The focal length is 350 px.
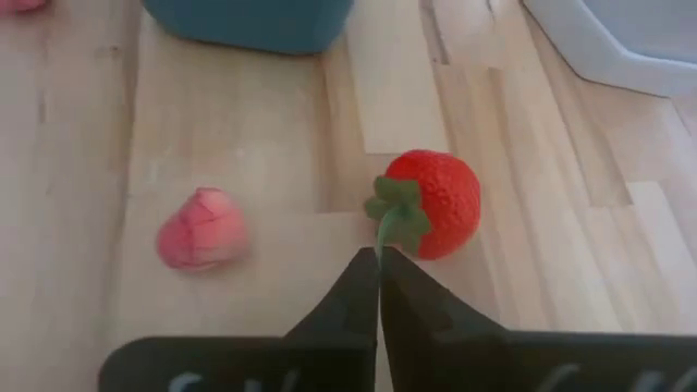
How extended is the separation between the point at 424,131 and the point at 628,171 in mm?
115

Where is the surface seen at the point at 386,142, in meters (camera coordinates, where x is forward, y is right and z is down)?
(0.158, 0.018, -0.025)

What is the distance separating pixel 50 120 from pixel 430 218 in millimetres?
144

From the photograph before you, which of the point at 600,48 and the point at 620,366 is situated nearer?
the point at 620,366

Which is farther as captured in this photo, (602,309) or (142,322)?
(602,309)

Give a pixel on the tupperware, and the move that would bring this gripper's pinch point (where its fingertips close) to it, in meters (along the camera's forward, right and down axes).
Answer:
(251, 22), offset (0.025, -0.047, -0.086)

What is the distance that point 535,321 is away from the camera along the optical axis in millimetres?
143

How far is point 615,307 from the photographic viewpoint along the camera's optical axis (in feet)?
0.503

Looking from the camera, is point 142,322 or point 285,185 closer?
point 142,322

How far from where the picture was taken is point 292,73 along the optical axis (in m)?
0.161

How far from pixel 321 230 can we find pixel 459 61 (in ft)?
0.393

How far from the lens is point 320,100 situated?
159 mm

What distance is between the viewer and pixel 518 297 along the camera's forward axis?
145mm

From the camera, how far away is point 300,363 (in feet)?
0.116

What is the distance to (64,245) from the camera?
11.7 centimetres

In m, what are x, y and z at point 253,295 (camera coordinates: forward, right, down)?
(0.124, -0.032, 0.034)

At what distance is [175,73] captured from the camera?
0.149 meters

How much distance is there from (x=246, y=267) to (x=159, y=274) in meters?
0.029

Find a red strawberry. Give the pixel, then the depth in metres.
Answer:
(438, 205), 0.119 metres
